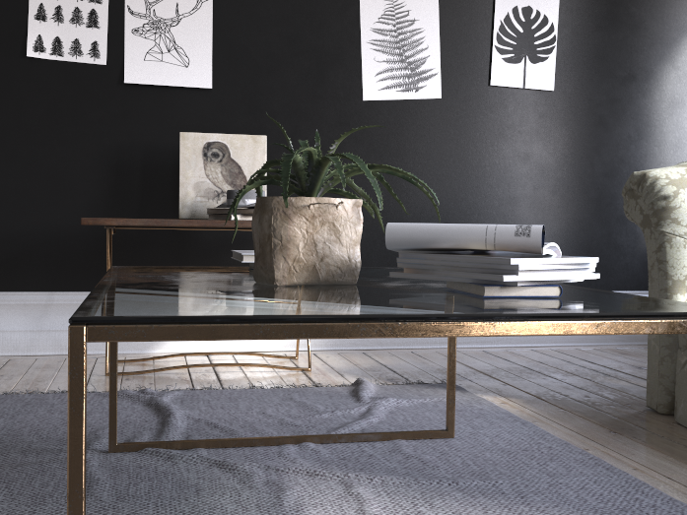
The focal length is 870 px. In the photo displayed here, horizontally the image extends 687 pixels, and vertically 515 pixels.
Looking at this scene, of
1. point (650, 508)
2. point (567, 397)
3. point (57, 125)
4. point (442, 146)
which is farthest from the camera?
point (442, 146)

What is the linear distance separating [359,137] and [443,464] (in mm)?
2694

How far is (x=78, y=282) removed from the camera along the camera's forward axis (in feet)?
15.1

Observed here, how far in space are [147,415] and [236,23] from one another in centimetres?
243

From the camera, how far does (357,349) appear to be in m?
4.91

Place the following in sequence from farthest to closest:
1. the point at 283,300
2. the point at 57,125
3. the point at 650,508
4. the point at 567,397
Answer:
the point at 57,125 → the point at 567,397 → the point at 650,508 → the point at 283,300

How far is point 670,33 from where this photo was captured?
531 centimetres

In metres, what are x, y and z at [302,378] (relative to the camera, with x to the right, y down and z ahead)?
(-0.19, 0.55, 3.98)

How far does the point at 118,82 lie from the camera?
461cm

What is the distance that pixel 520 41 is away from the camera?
5.08m

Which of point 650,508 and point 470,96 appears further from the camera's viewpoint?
point 470,96

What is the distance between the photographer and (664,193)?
334 centimetres

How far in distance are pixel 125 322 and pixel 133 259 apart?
11.6 feet

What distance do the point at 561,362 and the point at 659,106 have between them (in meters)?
1.85

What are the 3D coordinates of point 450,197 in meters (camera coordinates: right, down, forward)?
(0.62, -0.35, 5.04)

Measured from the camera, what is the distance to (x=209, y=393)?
3.56 m

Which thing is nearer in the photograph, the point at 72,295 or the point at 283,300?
the point at 283,300

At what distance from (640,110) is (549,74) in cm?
64

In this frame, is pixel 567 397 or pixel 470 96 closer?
pixel 567 397

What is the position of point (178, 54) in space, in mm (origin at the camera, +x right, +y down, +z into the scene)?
(-877, -1083, 4671)

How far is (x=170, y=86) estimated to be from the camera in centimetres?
467

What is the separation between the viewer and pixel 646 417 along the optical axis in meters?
3.26

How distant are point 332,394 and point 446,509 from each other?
1468mm
